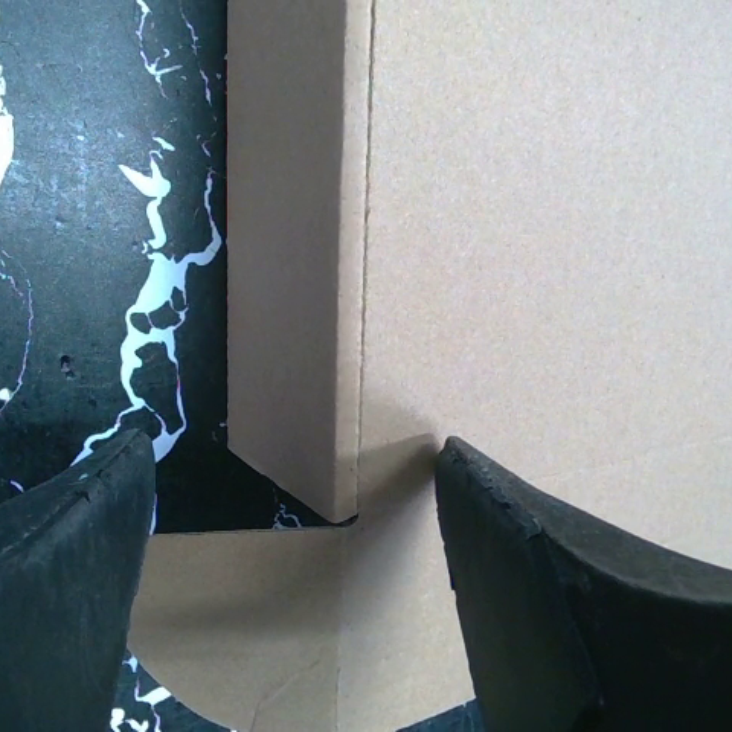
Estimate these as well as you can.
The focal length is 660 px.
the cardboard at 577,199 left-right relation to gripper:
right
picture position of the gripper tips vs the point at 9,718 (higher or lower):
higher
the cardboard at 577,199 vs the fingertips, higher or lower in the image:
higher
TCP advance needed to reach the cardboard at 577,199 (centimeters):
4.9
